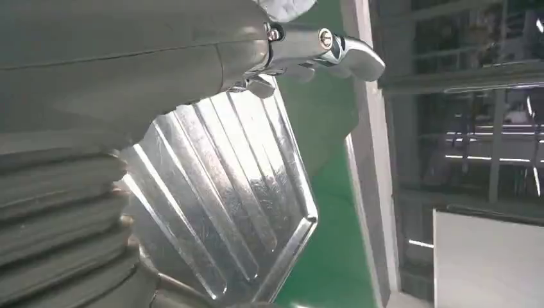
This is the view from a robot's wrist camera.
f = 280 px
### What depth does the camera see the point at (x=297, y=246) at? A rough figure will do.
Approx. 49 centimeters.

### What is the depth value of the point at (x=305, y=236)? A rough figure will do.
Approx. 50 centimeters.

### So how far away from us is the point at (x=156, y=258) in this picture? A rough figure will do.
Approx. 25 centimeters.

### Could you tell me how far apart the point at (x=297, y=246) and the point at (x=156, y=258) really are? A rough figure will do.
Approx. 29 centimeters.

